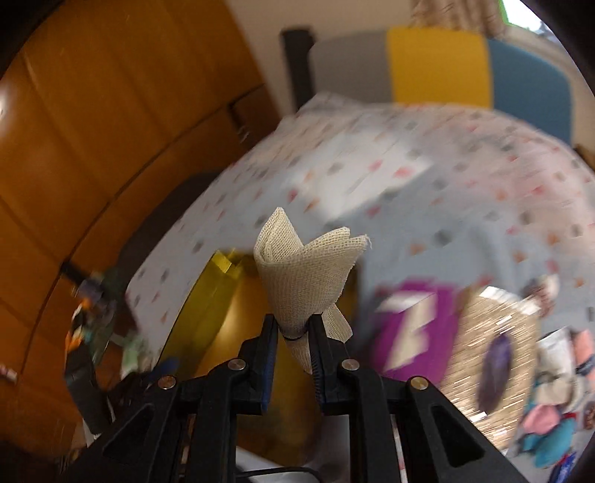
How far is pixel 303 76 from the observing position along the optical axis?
85.3 cm

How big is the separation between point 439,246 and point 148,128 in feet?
3.82

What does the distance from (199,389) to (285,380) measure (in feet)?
0.81

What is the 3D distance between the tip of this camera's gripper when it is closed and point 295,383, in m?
0.19

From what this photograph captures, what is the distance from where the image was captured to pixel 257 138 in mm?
1277

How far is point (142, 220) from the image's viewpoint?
897 mm

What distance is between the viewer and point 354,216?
0.41 m

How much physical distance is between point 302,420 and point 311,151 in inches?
22.88

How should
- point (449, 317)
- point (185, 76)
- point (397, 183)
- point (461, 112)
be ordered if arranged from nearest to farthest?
point (449, 317)
point (397, 183)
point (461, 112)
point (185, 76)

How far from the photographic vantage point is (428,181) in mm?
409

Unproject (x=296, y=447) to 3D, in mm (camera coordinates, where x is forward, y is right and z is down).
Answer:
(217, 6, 239)

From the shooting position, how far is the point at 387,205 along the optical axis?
0.41m

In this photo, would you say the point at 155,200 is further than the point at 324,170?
Yes

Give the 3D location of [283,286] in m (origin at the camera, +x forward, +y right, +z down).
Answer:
(0.094, -0.003, 0.011)

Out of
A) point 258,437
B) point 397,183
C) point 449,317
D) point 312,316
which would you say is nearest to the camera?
point 312,316

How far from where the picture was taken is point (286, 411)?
0.25 meters

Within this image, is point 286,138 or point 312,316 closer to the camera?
point 312,316

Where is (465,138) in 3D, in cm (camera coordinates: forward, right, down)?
(45.8, 51.2, -35.8)

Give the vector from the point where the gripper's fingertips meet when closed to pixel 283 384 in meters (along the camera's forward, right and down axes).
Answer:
(0.148, -0.012, 0.133)

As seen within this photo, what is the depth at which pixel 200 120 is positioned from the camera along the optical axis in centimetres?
95.9

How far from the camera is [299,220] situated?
17.74 inches

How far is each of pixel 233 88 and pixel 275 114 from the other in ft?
1.23

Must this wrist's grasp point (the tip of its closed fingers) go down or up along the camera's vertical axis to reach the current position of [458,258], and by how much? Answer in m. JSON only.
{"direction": "up", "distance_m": 0.039}

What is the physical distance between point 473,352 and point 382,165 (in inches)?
17.09

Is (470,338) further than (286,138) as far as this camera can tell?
No

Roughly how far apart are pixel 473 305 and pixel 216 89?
4.536ft

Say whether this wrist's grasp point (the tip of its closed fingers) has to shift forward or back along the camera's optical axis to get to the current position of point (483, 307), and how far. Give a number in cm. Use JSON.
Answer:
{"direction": "forward", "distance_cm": 2.9}
